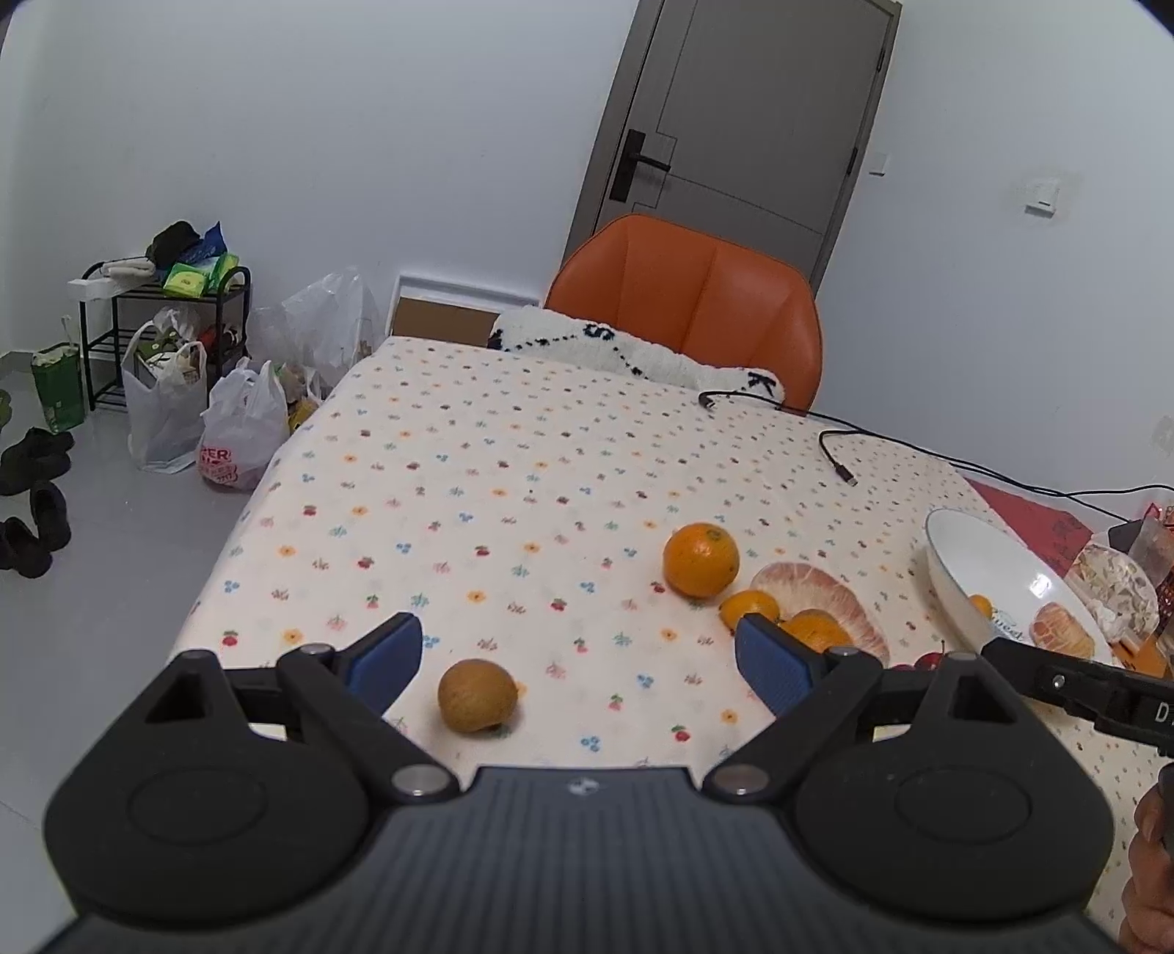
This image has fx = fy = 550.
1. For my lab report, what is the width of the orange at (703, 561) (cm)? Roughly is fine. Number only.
4
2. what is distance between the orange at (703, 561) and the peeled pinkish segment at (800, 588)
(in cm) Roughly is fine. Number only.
6
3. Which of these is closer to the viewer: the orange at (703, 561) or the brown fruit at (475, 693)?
brown fruit
